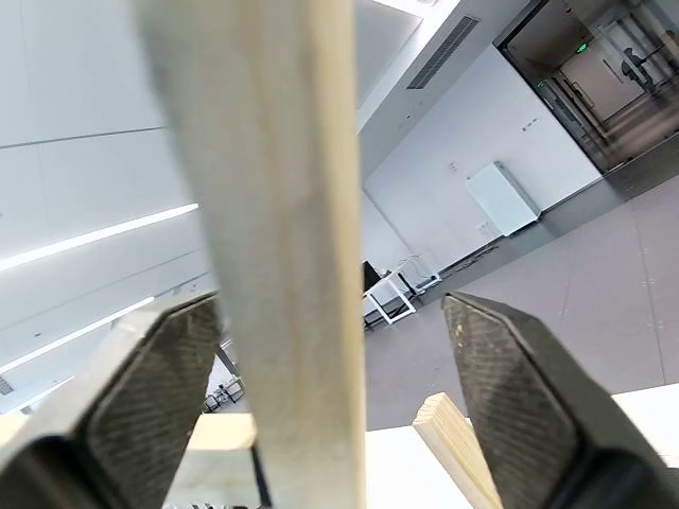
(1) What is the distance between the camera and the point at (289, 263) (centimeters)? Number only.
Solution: 5.3
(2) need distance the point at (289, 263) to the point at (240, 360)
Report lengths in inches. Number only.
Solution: 0.9
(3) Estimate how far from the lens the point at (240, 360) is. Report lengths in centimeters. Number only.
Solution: 6.2
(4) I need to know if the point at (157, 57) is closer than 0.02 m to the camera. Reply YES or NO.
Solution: NO
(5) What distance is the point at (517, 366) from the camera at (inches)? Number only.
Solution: 2.5
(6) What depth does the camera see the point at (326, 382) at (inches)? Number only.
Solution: 2.6
